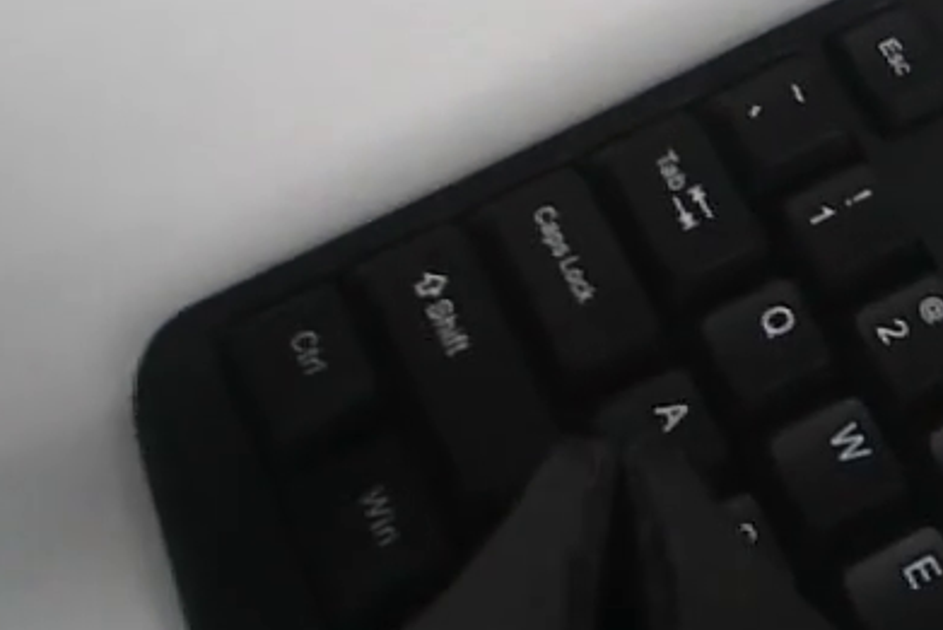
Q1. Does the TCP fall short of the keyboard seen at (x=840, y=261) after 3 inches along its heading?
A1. no

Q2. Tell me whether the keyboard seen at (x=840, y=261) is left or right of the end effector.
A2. right

